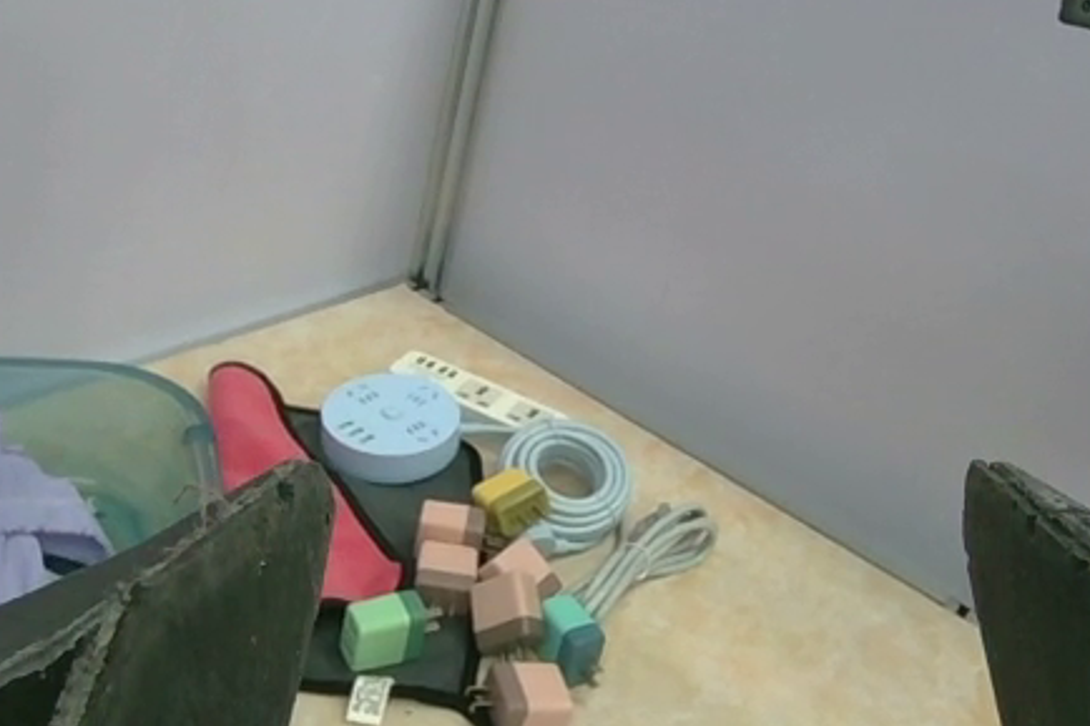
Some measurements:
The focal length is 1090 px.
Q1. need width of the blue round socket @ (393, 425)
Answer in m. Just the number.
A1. 0.105

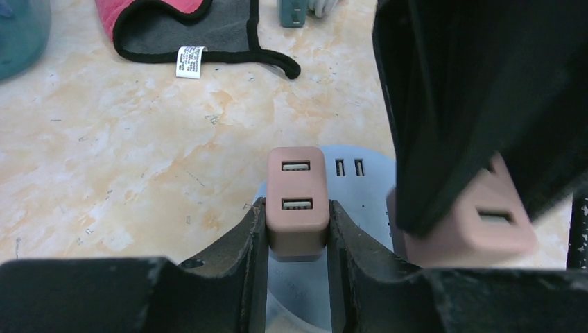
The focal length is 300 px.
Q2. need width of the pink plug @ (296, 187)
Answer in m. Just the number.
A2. 0.025

